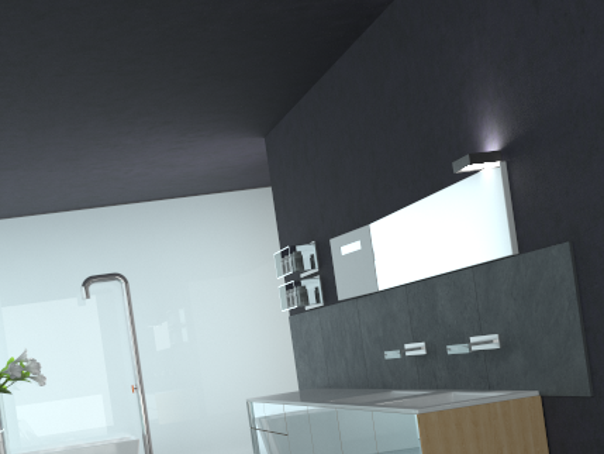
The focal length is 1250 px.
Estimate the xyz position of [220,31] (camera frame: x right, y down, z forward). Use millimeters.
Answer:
(-579, -1359, 8957)

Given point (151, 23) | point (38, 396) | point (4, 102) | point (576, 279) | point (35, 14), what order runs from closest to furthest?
point (576, 279), point (35, 14), point (151, 23), point (4, 102), point (38, 396)

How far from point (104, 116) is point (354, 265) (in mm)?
2675

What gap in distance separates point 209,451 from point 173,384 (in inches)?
41.1

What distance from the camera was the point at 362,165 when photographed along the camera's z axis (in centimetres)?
1006

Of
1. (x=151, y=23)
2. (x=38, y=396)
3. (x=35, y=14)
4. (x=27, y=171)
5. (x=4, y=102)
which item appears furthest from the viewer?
(x=38, y=396)

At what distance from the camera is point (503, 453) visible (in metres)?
6.97

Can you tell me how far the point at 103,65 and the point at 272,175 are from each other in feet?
13.9

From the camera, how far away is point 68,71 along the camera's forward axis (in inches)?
369

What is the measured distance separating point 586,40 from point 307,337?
22.5 ft

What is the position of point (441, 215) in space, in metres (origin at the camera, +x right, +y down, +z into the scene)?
(0.91, -0.07, 8.27)

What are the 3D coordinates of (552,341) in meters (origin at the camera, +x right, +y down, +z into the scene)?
(1.36, 0.63, 6.82)

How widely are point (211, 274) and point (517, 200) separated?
10.3 meters

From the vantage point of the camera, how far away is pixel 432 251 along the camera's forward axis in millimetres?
8515

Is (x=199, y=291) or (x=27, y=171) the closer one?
(x=27, y=171)

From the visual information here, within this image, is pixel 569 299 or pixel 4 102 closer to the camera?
pixel 569 299

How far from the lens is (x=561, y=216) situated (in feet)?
21.7

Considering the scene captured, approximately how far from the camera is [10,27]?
804 centimetres

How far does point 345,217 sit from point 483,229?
323cm

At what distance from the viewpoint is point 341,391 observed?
1085 centimetres

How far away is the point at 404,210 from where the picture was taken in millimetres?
9009

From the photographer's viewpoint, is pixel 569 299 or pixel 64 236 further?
pixel 64 236

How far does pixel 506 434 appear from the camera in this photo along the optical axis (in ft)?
22.9
